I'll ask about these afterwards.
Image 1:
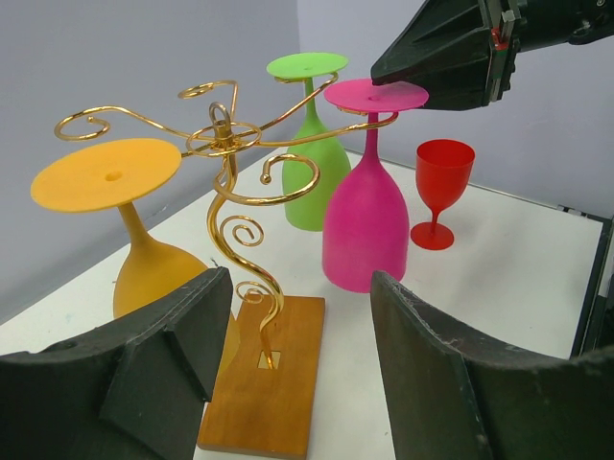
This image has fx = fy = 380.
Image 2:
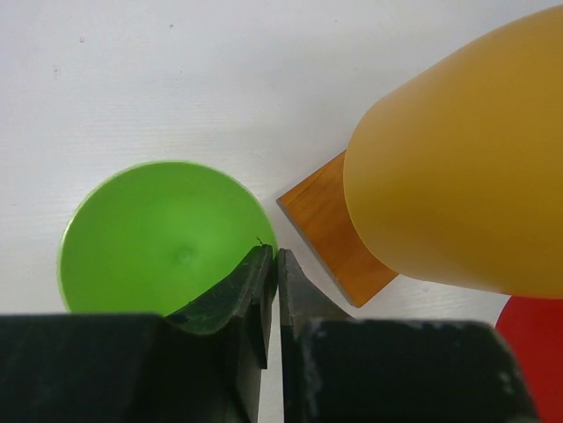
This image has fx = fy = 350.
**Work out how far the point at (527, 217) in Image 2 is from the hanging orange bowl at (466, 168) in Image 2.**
I get 1.7cm.

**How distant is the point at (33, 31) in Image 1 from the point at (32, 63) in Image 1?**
They're about 4.1cm apart.

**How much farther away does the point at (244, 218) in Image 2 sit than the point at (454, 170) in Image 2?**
The point at (244, 218) in Image 2 is farther by 8.5cm.

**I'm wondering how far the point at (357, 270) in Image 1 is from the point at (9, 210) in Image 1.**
~53.1cm

